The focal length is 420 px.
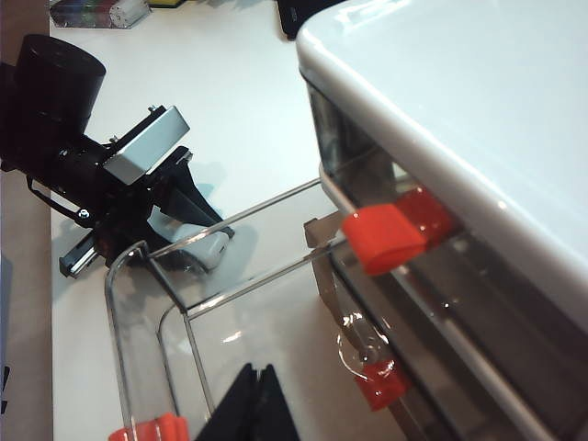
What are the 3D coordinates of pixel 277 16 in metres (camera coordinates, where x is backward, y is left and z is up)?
(-0.734, 0.039, 0.355)

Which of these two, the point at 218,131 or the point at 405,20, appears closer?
the point at 405,20

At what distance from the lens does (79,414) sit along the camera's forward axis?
31.7 cm

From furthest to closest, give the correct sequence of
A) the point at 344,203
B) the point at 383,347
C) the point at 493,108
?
the point at 383,347, the point at 344,203, the point at 493,108

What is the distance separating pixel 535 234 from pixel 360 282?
110mm

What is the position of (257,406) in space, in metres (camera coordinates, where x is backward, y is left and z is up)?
(-0.084, 0.008, -0.038)

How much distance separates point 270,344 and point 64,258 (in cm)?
18.2

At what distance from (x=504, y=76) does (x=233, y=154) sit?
42.0 centimetres

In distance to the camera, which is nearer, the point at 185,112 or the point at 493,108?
the point at 493,108

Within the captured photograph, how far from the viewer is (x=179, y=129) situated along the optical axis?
0.329 metres

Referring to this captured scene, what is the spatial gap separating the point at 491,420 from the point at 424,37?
12.1cm

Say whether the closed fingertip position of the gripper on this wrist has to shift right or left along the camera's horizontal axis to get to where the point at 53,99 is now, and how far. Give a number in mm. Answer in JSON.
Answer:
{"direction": "left", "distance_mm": 162}

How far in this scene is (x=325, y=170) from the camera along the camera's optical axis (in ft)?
0.492

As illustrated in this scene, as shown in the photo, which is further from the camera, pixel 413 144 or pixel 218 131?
pixel 218 131

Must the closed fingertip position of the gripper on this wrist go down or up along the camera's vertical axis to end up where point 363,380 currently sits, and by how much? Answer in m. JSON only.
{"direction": "down", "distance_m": 0.033}

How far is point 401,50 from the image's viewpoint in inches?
4.34

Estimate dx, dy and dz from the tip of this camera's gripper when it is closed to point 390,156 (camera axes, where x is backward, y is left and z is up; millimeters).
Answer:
(-5, -31, 52)

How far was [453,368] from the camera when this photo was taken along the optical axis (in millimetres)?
149

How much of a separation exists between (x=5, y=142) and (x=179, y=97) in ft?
1.049

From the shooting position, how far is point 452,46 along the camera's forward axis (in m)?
0.109

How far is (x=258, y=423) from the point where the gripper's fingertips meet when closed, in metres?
0.016

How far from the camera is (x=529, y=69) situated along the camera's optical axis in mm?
99

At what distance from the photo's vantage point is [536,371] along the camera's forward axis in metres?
0.091

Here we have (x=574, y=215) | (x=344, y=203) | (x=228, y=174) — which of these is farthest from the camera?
(x=228, y=174)

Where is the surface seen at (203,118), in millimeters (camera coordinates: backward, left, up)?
(-559, 128, 134)

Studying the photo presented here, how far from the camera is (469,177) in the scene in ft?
0.260
